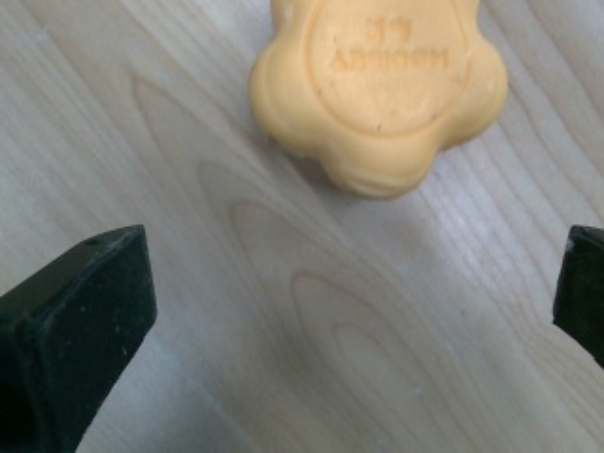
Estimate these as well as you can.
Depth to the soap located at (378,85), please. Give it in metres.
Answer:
About 0.087 metres from the camera.
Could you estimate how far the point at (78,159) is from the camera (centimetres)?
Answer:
Approximately 12.3 centimetres.
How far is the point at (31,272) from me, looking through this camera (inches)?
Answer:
Roughly 5.0 inches.
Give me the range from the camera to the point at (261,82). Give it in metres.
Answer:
Estimated at 0.092 metres.
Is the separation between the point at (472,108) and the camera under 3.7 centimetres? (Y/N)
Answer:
N
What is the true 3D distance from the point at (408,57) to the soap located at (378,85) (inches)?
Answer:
Around 0.3 inches, point to point.
